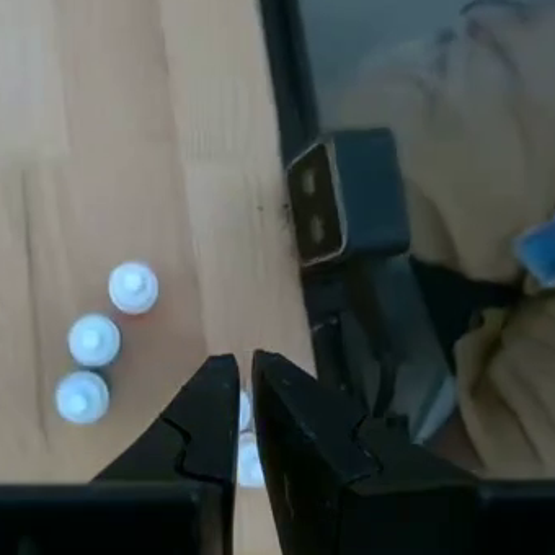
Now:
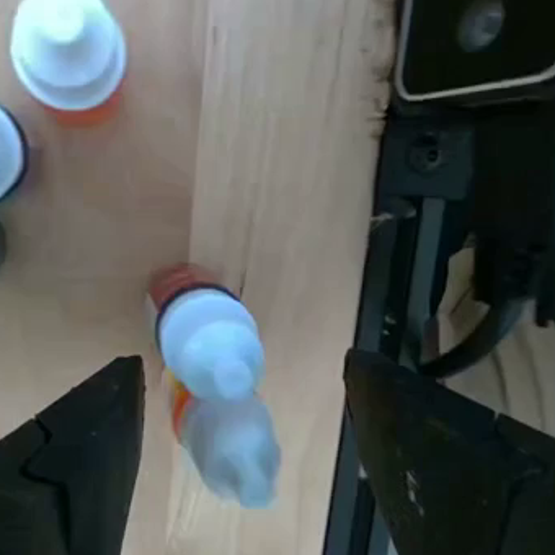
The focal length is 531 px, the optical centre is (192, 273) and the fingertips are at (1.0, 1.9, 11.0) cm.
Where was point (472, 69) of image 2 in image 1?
[318, 250]
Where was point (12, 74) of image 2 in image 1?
[109, 303]
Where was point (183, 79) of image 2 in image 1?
[188, 283]
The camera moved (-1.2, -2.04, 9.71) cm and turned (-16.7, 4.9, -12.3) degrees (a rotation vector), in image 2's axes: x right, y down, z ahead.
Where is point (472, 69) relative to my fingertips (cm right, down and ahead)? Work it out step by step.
In image 1: (318, 250)
Lens distortion: small
With the camera's turn undone = (318, 250) rotated by (16.7, -4.9, 12.3) degrees = (295, 116)
Shift in x = 295 - 472 = -177 px
Pixels from centre = 295 - 192 = 103 px
Depth = (focal length · move right - pixels from centre · move ahead) / shift = (531 · (-1.2) - 103 · 9.71) / (-177) = (-637.2 - 1000.13) / (-177) = -1637.33 / (-177) = 9.3 cm
Right of the camera = (x - centre x) · depth / focal length = (472 - 192) · 9.3 / 531 = 4.9 cm
Down from the camera = (y - centre y) · depth / focal length = (69 - 273) · 9.3 / 531 = -3.6 cm
From the fingertips = (right, down, depth) - fingertips = (4.9, -3.6, 9.3) - (1.0, 1.9, 11.0) = (3.9, -5.5, -1.7) cm
If I closed now, would that point be between the fingertips? no
